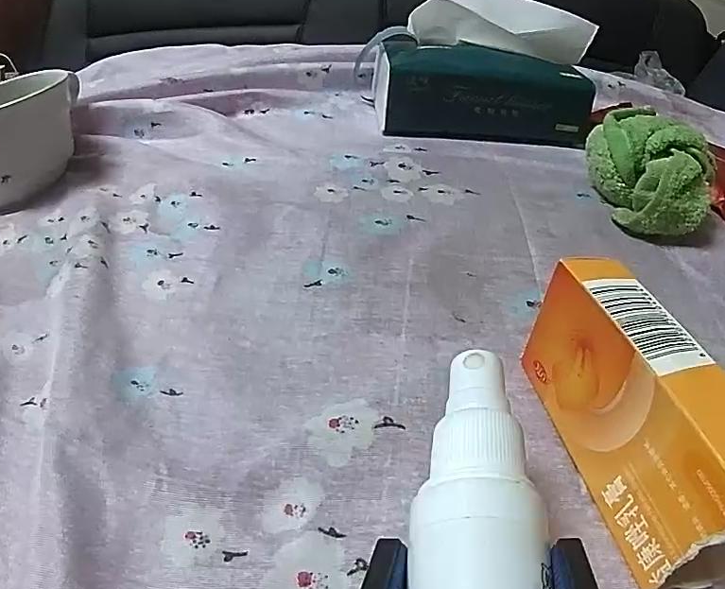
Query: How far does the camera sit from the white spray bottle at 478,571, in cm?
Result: 9.4
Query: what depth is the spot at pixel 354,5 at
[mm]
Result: 1295
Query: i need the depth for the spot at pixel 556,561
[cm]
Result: 9.9
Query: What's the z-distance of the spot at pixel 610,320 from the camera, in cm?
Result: 15.5
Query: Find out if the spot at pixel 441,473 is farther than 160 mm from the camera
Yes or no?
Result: no
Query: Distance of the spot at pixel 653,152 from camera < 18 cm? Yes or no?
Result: no
